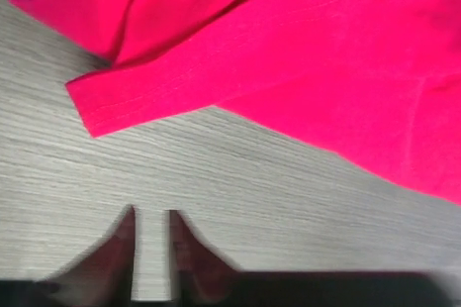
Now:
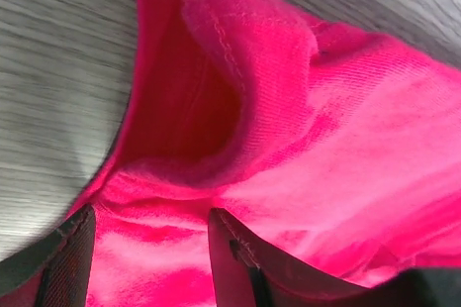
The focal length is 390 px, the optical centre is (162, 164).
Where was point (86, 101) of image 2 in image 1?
out of view
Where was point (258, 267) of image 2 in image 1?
on the gripper
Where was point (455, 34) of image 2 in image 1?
out of view
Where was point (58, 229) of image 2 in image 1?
on the gripper
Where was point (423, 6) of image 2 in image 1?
out of view
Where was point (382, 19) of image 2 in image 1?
out of view
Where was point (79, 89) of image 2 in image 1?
out of view
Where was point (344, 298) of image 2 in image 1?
on the gripper
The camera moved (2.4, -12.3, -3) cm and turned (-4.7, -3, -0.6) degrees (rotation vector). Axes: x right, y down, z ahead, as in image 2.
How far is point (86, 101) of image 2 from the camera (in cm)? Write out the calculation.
Match in image 1: out of view, so can't triangulate
Depth by eye ≈ 11.4 cm
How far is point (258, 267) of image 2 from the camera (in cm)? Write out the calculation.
Match in image 1: it moves with the camera, so can't triangulate
Depth by eye ≈ 8.4 cm
